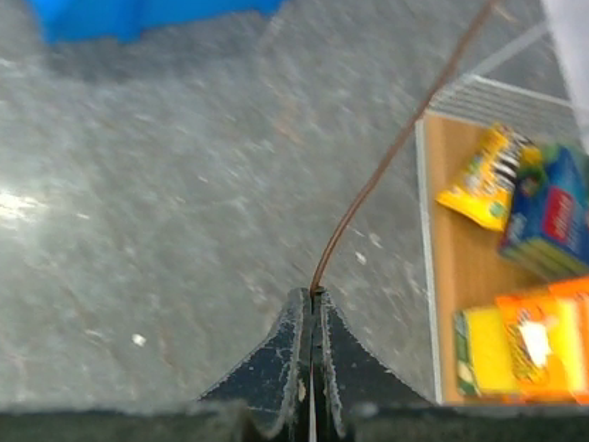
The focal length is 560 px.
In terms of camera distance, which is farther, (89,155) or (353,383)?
(89,155)

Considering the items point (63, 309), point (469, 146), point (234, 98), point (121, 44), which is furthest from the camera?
point (469, 146)

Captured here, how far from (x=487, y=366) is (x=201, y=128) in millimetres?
313

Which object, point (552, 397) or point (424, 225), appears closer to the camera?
point (552, 397)

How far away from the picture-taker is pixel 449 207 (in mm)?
520

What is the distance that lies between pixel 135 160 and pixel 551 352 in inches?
13.74

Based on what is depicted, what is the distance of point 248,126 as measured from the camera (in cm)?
48.7

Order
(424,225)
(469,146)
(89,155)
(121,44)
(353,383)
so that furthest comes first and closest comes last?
1. (469,146)
2. (424,225)
3. (121,44)
4. (89,155)
5. (353,383)

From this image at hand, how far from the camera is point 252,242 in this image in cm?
46.0

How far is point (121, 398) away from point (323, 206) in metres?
0.228

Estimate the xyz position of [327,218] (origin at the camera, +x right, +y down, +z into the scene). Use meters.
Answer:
(0.030, -0.002, 0.495)

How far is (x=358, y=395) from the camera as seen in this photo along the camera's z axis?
8.0 cm

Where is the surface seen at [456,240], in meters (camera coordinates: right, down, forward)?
(0.158, 0.019, 0.531)

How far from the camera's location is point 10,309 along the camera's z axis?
377mm

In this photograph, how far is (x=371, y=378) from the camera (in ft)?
0.284

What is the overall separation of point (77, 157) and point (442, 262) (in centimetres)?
33.0

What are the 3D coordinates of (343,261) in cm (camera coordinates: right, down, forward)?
(4.4, 3.6, 48.9)

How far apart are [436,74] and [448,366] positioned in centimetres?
30.8

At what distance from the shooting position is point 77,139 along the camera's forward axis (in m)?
0.425

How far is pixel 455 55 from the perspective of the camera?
60.4 cm

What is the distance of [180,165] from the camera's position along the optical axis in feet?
1.484

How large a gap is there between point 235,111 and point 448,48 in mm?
273

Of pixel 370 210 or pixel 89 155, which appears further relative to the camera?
pixel 370 210
